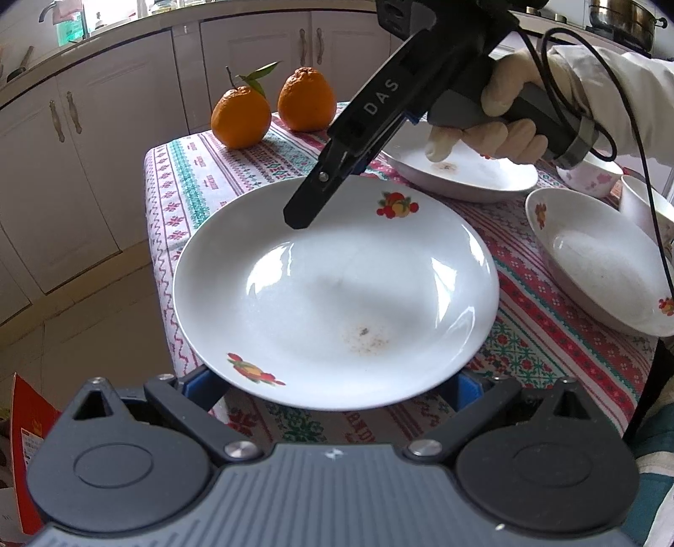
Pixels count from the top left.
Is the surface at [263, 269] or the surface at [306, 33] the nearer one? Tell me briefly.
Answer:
It looks like the surface at [263, 269] is nearer.
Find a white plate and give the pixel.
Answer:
[337, 294]
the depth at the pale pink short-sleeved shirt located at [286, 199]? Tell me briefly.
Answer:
This photo doesn't show any pale pink short-sleeved shirt.
